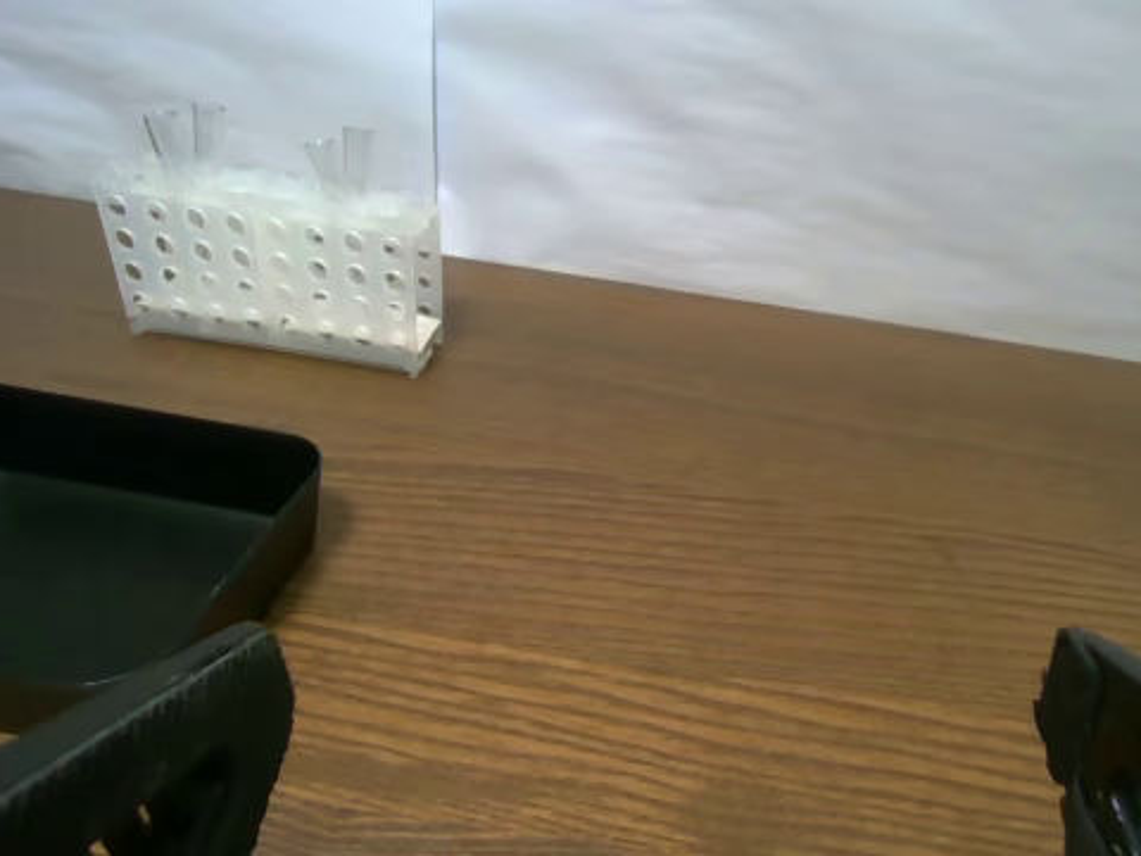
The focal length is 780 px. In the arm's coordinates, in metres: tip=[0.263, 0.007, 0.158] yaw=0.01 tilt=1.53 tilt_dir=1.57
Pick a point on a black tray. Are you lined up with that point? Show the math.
Black tray: at (72, 548)
Where the gripper would land, going straight down: below the picture
Gap right in the picture: about -0.229 m
Gap up in the picture: about 0.176 m
Picture right, in the arm's axes = (cos(yaw), sin(yaw)) = (cos(0.01), sin(0.01)) = (1.000, 0.010)
Picture up, in the arm's axes = (-sin(yaw), cos(yaw)) = (-0.010, 1.000)
Move = gap right * picture right + gap up * picture up = -0.229 * (1.000, 0.010) + 0.176 * (-0.010, 1.000) = (-0.231, 0.174) m
Goal = tip + move = (0.263, 0.007) + (-0.231, 0.174) = (0.032, 0.181) m
Distance to move = sqrt((-0.231)^2 + 0.174^2) = 0.289 m
Lined up (within 0.02 m)? 0.289 >= 0.02, so no
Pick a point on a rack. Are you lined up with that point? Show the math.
Rack: at (274, 267)
Where the gripper would land, going straight down: below the picture
Gap right in the picture: about -0.218 m
Gap up in the picture: about 0.356 m
Picture right, in the arm's axes = (cos(yaw), sin(yaw)) = (cos(0.01), sin(0.01)) = (1.000, 0.010)
Picture up, in the arm's axes = (-sin(yaw), cos(yaw)) = (-0.010, 1.000)
Move = gap right * picture right + gap up * picture up = -0.218 * (1.000, 0.010) + 0.356 * (-0.010, 1.000) = (-0.222, 0.354) m
Goal = tip + move = (0.263, 0.007) + (-0.222, 0.354) = (0.041, 0.361) m
Distance to move = sqrt((-0.222)^2 + 0.354^2) = 0.418 m
Lined up (within 0.02 m)? 0.418 >= 0.02, so no
